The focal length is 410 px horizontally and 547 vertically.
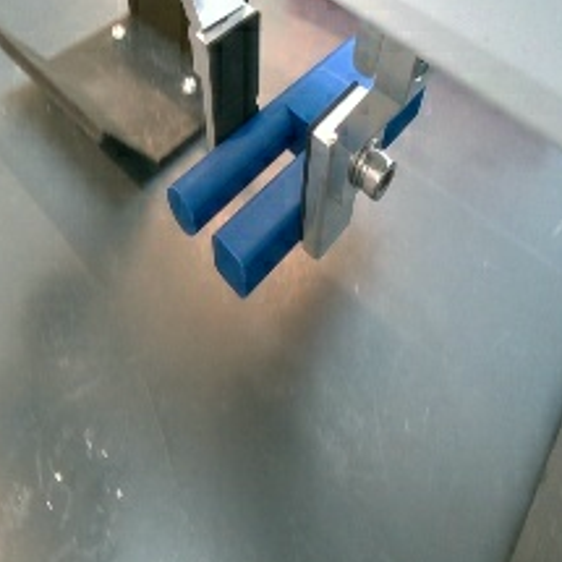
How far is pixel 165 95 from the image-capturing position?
25.0 cm

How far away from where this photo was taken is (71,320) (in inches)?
7.11

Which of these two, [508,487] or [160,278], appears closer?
[508,487]

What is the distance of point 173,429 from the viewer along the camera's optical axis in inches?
6.30

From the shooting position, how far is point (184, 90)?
246 mm

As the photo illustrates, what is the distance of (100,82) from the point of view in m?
0.255

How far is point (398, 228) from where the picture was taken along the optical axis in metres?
0.217

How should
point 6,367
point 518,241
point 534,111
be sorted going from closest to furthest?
point 534,111 → point 6,367 → point 518,241

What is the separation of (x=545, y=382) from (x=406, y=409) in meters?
0.062

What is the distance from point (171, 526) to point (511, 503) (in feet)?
0.405

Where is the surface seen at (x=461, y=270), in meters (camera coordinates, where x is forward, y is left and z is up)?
(0.206, -0.089, 0.004)

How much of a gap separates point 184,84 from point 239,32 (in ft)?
0.437

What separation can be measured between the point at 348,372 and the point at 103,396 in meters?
0.103

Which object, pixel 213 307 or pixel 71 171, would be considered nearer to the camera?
pixel 213 307

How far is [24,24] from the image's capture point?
0.300 meters

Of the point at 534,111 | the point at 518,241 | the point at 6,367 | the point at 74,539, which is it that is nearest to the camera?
the point at 534,111

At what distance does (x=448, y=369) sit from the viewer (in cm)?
18.0

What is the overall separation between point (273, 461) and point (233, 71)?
0.351 ft

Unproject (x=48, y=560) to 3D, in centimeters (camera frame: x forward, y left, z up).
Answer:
(13.6, 8.0, -7.2)

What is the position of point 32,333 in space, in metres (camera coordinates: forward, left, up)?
(0.176, 0.111, -0.018)

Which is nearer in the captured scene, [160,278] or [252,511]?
[252,511]

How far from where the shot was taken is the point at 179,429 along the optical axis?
160 millimetres
